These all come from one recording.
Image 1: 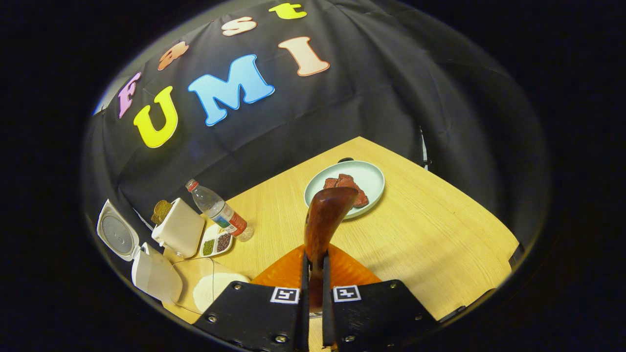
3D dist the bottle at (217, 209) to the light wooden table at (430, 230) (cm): 43.6
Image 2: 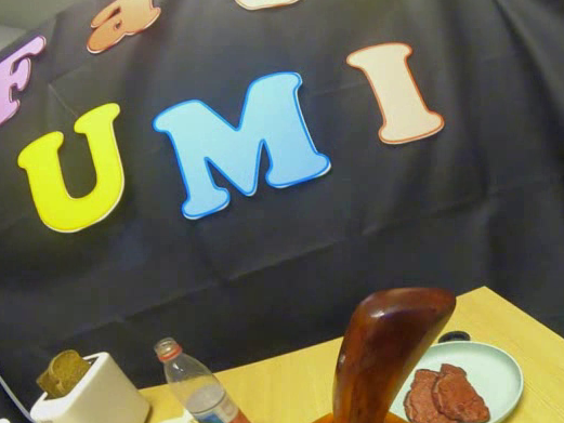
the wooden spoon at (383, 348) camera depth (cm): 8.4
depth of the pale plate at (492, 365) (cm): 36.7
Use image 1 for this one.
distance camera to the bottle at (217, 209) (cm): 30.4
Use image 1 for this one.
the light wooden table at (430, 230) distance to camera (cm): 20.8
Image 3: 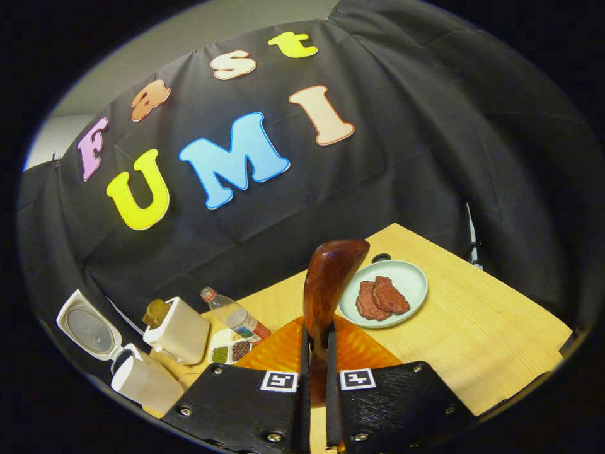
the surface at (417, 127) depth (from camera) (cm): 57.4
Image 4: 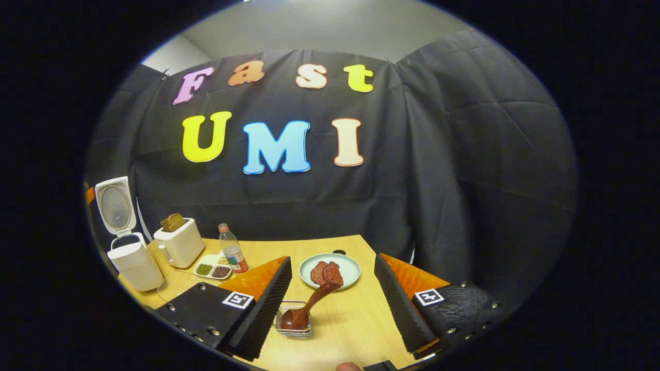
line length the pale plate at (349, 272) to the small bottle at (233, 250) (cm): 36.9
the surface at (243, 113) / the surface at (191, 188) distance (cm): 56.0
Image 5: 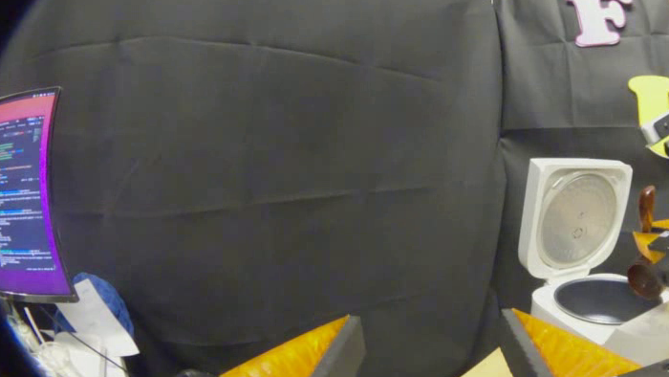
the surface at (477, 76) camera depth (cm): 102.7
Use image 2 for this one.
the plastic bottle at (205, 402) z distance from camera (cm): 35.2
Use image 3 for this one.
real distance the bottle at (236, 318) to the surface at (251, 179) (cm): 52.9
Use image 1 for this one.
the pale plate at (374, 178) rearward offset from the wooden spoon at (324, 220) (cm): 27.0
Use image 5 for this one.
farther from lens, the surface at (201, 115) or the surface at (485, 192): surface at (485, 192)
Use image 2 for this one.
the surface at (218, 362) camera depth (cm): 78.8
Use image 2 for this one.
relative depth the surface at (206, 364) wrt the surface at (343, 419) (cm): 69.6
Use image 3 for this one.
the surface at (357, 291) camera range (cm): 45.5
